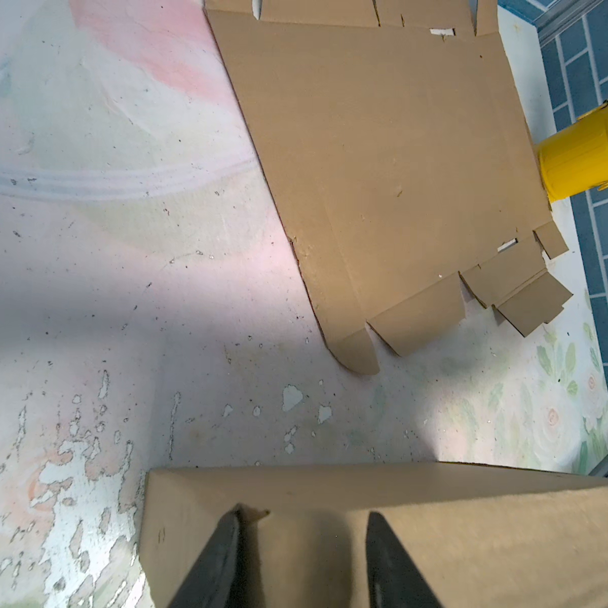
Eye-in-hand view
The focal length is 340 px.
Someone sees this photo directly on a screen. Which half, right or left, should they look at to find the part of the box at [520, 562]?
a: left
b: right
=> b
Would someone who claims the box at [520, 562] lies left of the image centre be mistaken?
a: yes
b: no
=> a
